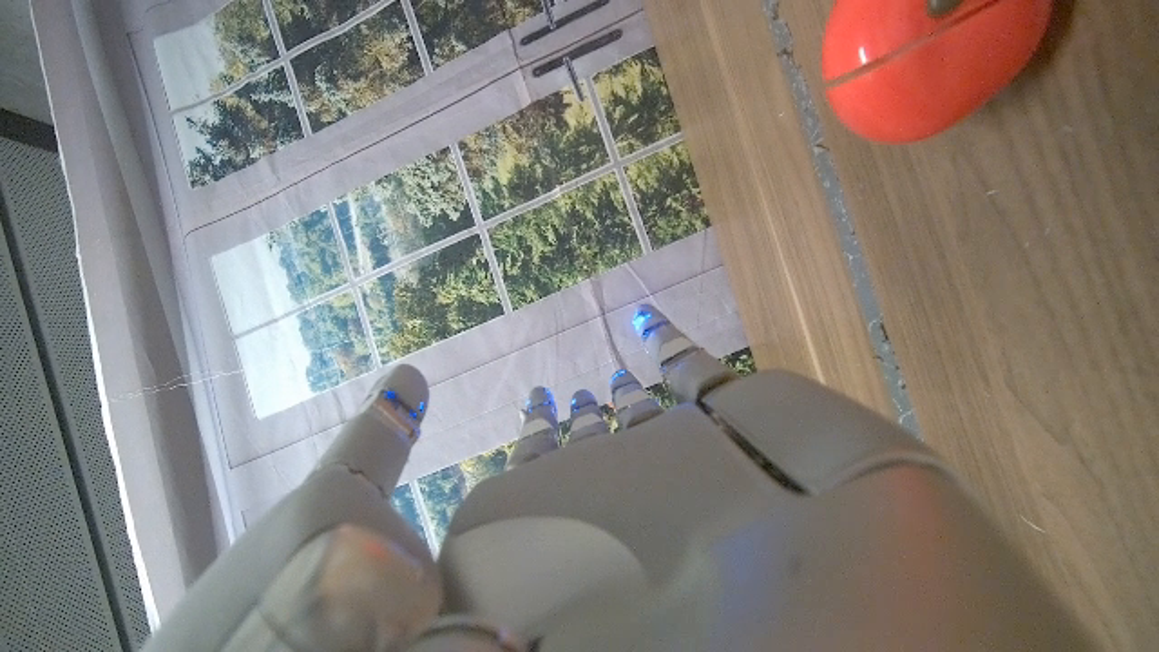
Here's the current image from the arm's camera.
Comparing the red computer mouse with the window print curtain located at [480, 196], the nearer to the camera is the red computer mouse.
